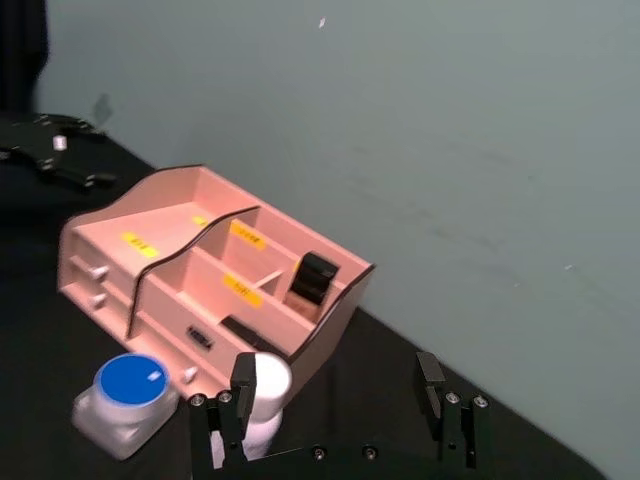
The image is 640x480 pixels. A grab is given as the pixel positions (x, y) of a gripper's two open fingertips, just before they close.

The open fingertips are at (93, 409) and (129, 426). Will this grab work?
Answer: No

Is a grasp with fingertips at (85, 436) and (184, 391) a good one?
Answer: Yes

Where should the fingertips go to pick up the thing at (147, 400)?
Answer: [[76, 387], [166, 430]]

